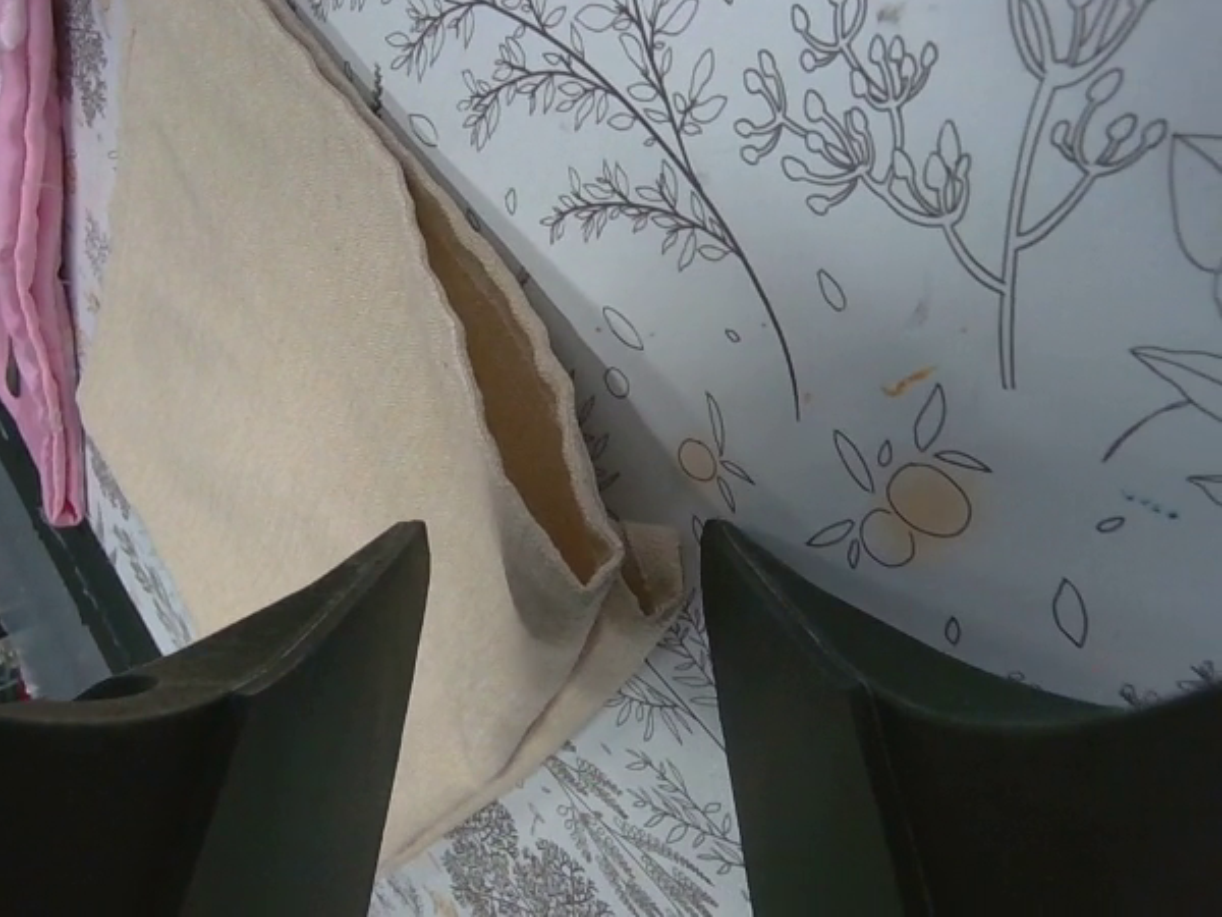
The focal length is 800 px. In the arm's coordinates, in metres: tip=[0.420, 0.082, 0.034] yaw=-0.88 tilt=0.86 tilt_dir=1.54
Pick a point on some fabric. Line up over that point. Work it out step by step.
Fabric: at (318, 371)
Where the gripper would land: (599, 521)
Offset right in the image ≈ -0.111 m
Offset up in the image ≈ 0.009 m
Image right, in the arm's axes = (cos(yaw), sin(yaw)) = (cos(-0.88), sin(-0.88)) = (0.637, -0.771)
Image up, in the arm's axes = (-sin(yaw), cos(yaw)) = (0.771, 0.637)
Move = offset right · image right + offset up · image up = -0.111 · (0.637, -0.771) + 0.009 · (0.771, 0.637) = (-0.064, 0.091) m
New position = tip + move = (0.420, 0.082) + (-0.064, 0.091) = (0.356, 0.173) m
Distance to move = √((-0.064)² + 0.091²) = 0.111 m
Lined up before moving (within 0.02 m)? 0.111 ≥ 0.02, so no
